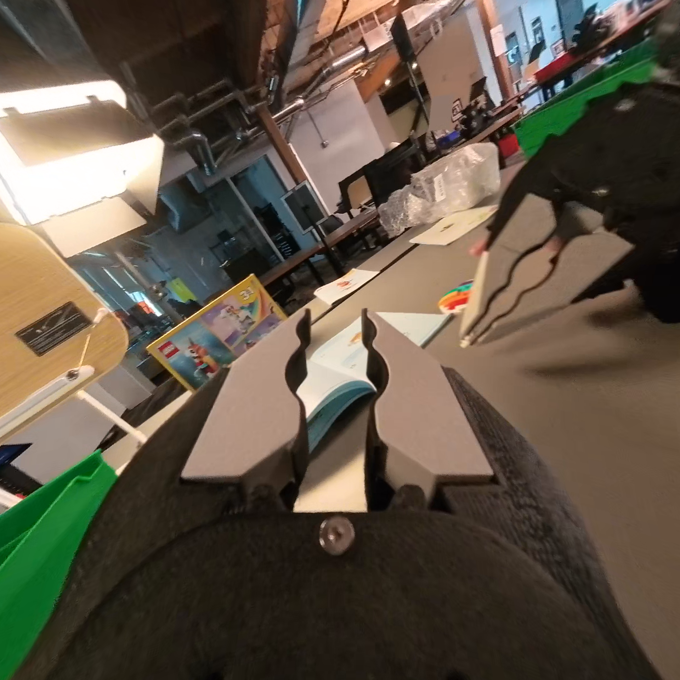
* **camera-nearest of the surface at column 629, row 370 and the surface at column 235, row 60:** the surface at column 629, row 370
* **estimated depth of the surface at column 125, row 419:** 14.0 ft
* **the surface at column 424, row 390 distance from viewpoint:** 0.3 ft
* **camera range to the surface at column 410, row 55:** 8.7 ft
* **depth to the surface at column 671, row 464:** 0.4 ft
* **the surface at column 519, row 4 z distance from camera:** 16.3 ft
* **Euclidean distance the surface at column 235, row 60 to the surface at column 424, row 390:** 18.2 ft
